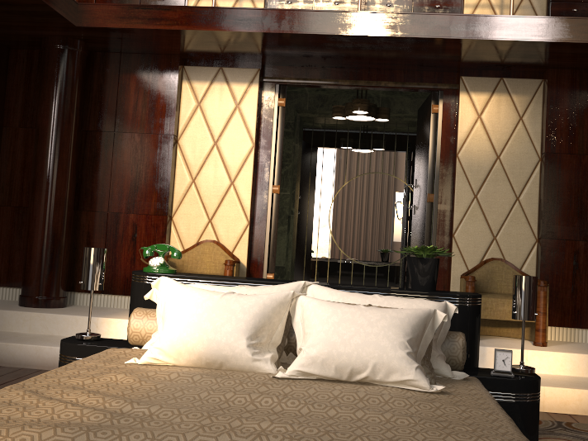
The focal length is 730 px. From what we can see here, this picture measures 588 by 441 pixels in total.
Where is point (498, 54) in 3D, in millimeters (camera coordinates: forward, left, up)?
(4948, -1392, 1128)

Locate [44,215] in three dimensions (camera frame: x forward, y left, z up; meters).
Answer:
(5.15, 1.75, 0.03)

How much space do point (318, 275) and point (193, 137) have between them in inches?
92.9

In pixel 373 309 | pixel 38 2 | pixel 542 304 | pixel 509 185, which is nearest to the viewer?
pixel 373 309

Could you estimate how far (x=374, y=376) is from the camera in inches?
94.1

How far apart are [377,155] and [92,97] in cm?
297

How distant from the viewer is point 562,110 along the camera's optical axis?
17.0 feet

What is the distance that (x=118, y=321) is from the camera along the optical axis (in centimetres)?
479

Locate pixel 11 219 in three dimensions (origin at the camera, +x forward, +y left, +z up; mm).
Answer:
(5571, 2143, 10)

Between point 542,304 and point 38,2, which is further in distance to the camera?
point 542,304

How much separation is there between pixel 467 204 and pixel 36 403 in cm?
400

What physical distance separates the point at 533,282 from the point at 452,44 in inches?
89.7

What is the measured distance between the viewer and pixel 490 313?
4.82 meters

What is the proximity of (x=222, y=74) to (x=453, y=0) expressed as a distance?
72.1 inches

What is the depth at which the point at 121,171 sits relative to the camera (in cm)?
549

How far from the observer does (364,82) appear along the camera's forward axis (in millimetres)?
5539

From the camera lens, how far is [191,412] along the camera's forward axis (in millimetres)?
1827

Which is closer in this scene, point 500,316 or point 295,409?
point 295,409

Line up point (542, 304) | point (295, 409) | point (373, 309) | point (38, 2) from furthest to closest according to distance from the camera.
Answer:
point (542, 304), point (38, 2), point (373, 309), point (295, 409)

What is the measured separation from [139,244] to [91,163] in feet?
2.36

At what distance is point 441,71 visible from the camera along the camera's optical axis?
5.49 m

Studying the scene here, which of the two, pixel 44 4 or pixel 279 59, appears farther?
pixel 279 59

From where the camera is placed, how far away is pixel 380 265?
7.28 m
